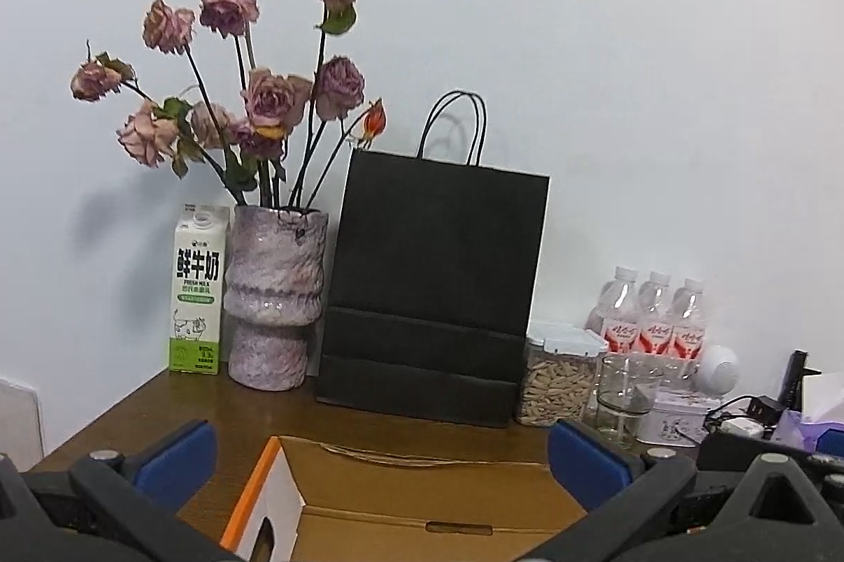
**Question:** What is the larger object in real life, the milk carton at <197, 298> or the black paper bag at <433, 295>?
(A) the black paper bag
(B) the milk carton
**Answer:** A

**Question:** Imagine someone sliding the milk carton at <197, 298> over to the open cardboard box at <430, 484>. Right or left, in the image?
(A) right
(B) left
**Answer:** A

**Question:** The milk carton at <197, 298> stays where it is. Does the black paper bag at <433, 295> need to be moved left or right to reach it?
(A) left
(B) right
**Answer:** A

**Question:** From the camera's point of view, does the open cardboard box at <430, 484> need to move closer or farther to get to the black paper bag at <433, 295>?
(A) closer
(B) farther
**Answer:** B

